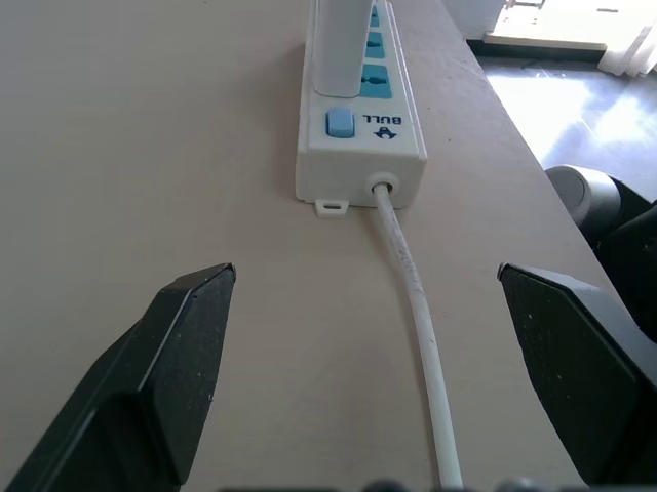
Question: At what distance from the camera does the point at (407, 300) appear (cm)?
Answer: 16.5

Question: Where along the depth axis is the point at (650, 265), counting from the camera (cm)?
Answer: 29.6

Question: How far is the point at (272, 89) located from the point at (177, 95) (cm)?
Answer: 5.7

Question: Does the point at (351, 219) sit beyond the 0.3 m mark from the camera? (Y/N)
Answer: N

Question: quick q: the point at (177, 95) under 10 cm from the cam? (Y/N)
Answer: N

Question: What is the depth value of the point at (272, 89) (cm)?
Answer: 25.0

